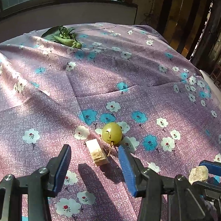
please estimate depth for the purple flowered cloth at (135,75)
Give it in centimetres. around 21.8 cm
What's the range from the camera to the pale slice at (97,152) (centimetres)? around 11.3 cm
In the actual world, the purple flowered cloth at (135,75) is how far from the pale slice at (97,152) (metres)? around 0.174 m
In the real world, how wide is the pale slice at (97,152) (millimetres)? around 13 mm
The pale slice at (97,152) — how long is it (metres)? around 0.029 m
